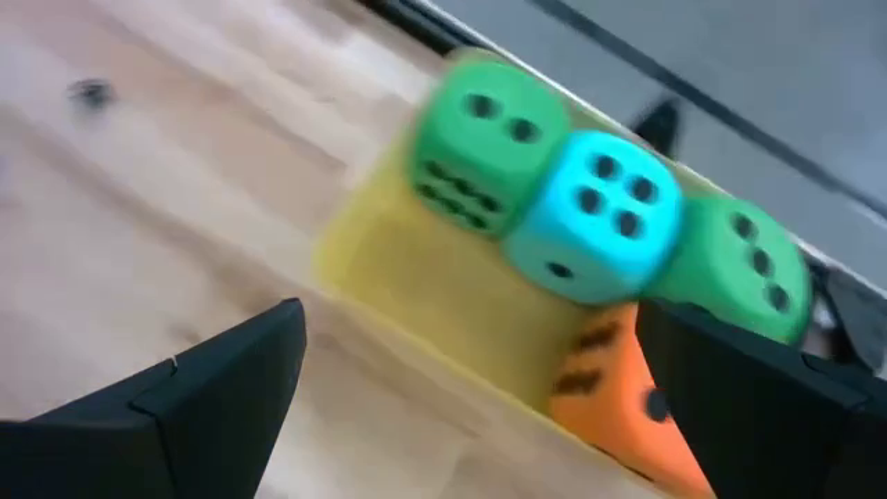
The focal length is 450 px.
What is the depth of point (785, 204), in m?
1.581
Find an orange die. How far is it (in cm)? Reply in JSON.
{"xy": [607, 402], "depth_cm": 22.4}
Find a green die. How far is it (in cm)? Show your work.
Location: (735, 272)
Endpoints: (680, 241), (810, 289)
Apparent size = sqrt((810 - 680)**2 + (289 - 241)**2) = 139 px
True size ~ 8.2 cm
Depth = focal length * true size / apparent size = 450 * 8.2 / 139 = 26.5 cm
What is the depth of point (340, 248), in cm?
30.6
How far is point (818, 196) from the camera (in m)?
1.618
